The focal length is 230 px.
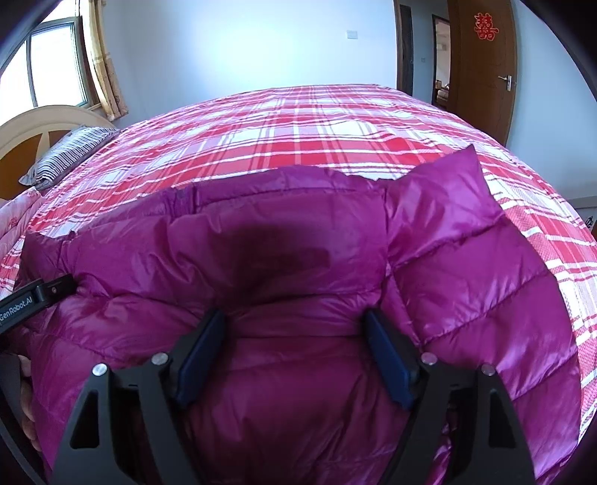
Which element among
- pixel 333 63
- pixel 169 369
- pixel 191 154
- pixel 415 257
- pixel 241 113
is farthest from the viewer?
pixel 333 63

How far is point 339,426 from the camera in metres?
0.065

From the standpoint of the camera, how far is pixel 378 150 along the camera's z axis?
267mm

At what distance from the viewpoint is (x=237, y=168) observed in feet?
0.847

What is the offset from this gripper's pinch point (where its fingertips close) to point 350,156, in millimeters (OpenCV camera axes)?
(72, -158, 129)

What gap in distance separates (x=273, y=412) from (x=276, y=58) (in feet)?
7.293

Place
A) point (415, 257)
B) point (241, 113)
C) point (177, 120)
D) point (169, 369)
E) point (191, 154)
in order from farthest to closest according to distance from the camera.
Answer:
point (177, 120) → point (241, 113) → point (191, 154) → point (415, 257) → point (169, 369)

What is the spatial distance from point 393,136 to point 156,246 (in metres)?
0.354

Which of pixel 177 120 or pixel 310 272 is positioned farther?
pixel 177 120

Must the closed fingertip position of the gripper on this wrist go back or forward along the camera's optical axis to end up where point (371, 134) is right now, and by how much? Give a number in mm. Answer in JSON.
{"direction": "forward", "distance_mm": 177}

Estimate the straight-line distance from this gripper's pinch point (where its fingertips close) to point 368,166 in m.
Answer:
0.196

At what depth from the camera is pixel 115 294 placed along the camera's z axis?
10.9cm

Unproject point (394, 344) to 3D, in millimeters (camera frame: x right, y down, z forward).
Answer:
(38, 33, 74)

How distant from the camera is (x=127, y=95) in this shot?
1.290 meters

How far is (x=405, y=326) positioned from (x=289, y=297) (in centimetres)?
5.6

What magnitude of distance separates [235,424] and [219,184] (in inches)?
4.78

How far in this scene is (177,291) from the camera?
0.109m

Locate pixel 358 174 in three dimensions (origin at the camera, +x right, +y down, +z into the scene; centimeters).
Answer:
(7.2, -8.6, 22.7)

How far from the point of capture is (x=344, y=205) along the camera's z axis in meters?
0.103

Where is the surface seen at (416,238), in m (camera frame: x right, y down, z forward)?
(0.060, -0.007, 0.098)

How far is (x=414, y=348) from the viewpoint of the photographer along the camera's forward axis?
0.070 m

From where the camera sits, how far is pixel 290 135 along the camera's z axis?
320 mm

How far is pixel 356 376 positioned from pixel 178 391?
67 millimetres

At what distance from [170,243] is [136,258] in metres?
0.025

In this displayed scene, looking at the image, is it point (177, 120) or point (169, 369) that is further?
point (177, 120)

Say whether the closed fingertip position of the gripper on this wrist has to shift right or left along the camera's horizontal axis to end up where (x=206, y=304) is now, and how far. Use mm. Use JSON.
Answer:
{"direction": "left", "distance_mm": 45}
